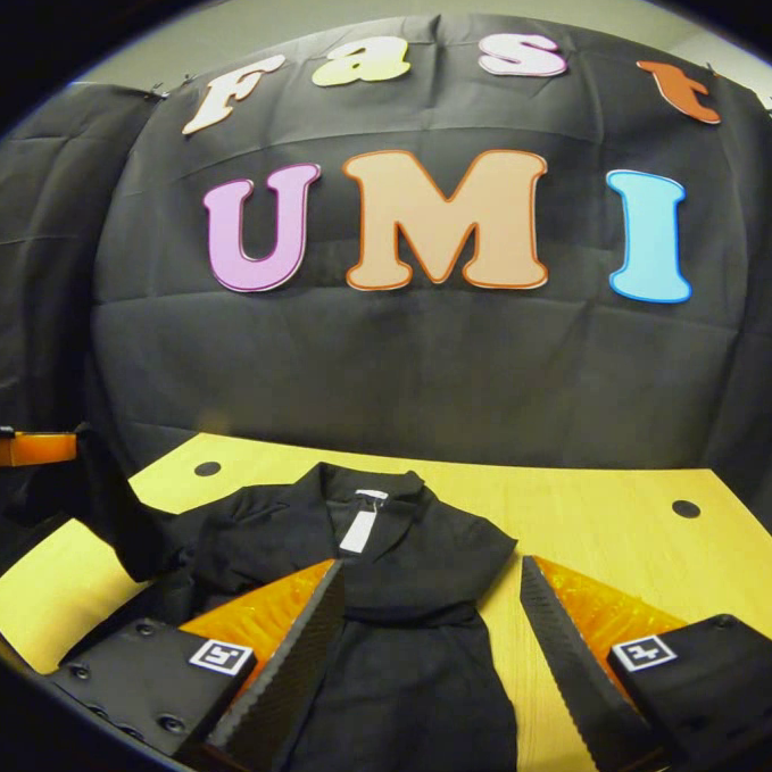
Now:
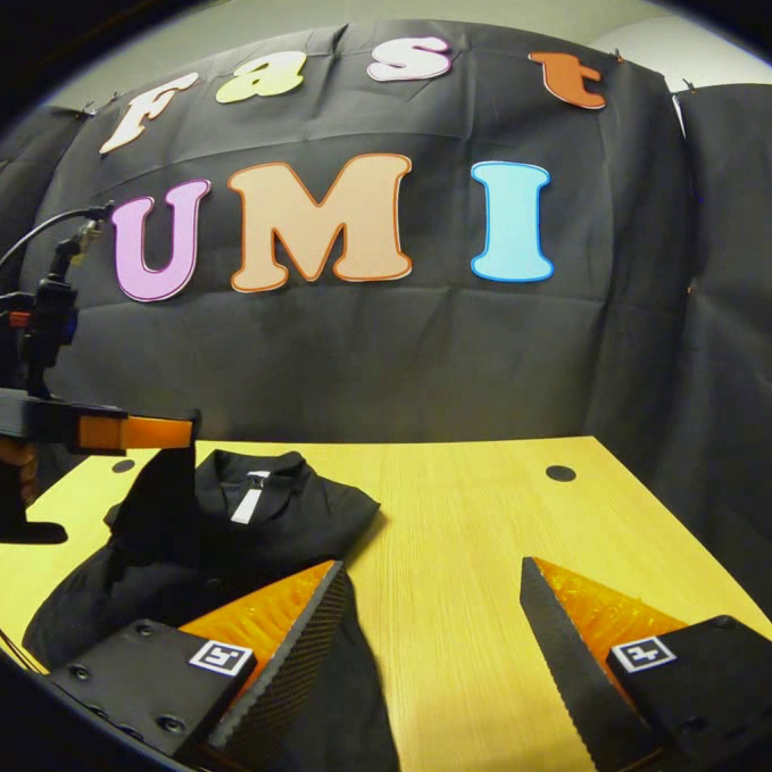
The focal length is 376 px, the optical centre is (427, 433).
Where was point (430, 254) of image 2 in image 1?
[566, 264]
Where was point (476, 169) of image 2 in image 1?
[612, 178]
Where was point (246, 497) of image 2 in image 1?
[356, 520]
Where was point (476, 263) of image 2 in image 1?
[615, 278]
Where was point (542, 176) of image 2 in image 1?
[678, 191]
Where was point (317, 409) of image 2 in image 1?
[432, 424]
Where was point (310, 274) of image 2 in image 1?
[437, 276]
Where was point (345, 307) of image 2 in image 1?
[471, 315]
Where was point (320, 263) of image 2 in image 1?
[448, 264]
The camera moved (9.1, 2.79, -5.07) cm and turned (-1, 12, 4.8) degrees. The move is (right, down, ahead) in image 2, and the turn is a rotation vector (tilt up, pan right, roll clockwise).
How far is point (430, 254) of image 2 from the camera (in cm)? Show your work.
Match in image 1: (566, 264)
Lens distortion: too large to triangulate
Depth by eye ≈ 65.1 cm
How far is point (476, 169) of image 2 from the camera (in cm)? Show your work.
Match in image 1: (612, 178)
Lens distortion: too large to triangulate
Depth by eye ≈ 57.3 cm
